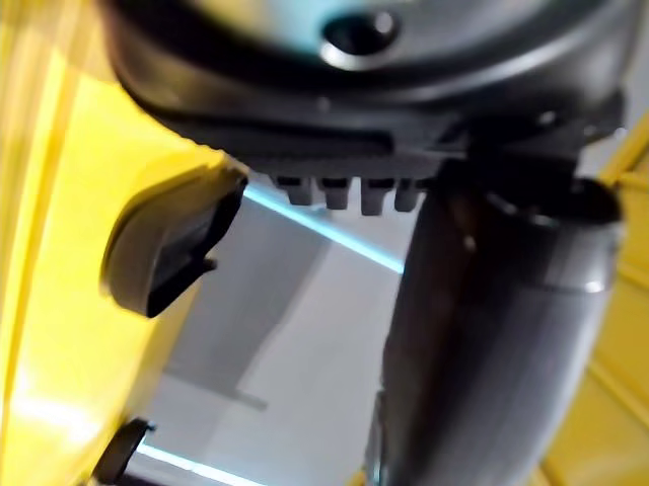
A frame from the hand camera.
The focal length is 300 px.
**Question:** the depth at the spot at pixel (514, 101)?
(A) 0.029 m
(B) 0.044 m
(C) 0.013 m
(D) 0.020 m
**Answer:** B

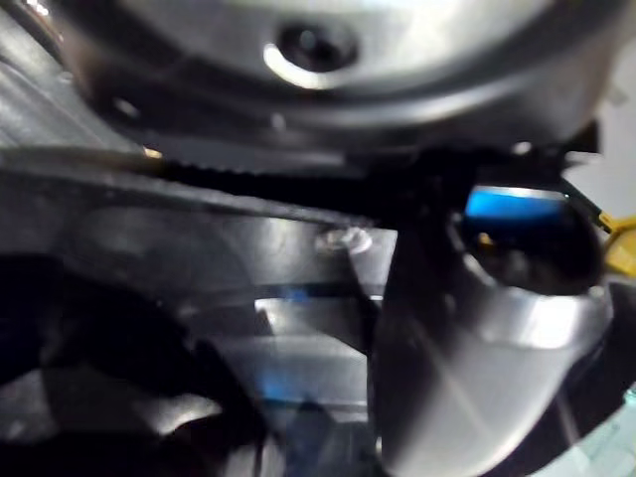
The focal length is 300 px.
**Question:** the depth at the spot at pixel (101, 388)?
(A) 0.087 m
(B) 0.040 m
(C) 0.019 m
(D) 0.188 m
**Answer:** A

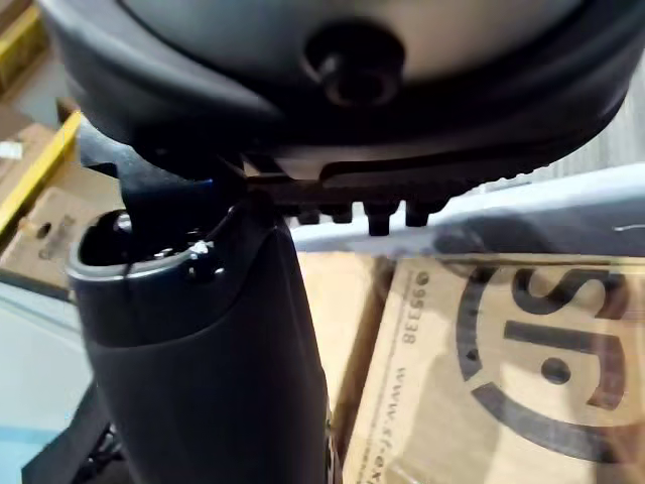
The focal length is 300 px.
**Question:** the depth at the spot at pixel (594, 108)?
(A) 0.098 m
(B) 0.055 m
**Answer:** B

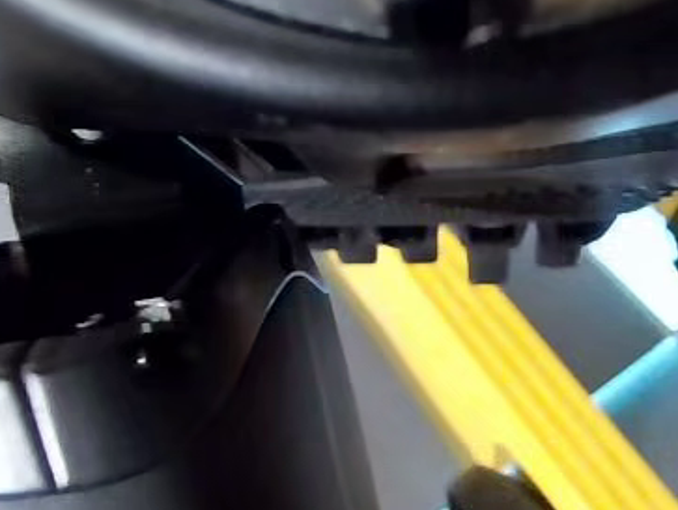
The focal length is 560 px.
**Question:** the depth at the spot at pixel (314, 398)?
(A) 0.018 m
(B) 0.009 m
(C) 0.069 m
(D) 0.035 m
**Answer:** C

